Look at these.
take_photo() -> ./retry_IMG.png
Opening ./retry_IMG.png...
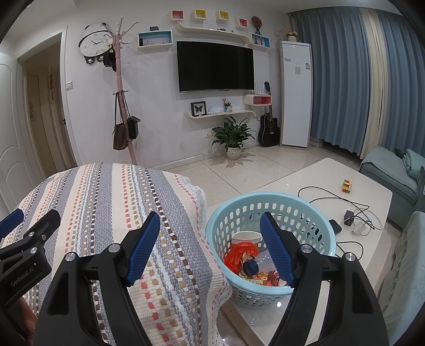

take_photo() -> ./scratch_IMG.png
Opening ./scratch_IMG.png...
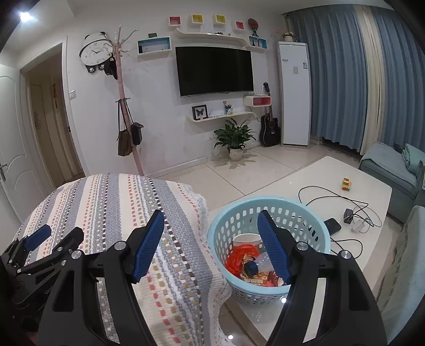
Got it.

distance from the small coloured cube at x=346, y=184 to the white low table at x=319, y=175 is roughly 0.21 m
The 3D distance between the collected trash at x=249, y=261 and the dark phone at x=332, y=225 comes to 0.48 m.
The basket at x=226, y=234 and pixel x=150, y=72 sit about 1.79 m from each other.
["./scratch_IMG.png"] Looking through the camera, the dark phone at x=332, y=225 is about 0.54 m away.
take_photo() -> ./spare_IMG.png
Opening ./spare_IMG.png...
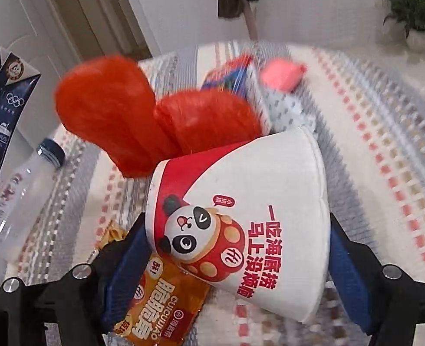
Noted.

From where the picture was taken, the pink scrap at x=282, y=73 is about 0.24 m away.
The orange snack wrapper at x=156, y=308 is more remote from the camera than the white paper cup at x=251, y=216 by 0.06 m.
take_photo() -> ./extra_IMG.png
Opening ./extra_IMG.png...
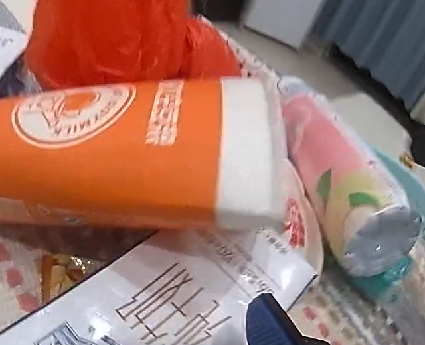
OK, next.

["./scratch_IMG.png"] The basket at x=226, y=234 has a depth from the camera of 0.39 m.
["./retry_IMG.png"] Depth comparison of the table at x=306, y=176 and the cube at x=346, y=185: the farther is the table.
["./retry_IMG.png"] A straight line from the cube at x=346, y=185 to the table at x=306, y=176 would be 0.28 m long.
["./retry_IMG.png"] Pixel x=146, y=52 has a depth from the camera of 1.33 m.
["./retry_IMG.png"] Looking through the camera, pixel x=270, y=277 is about 0.32 m away.
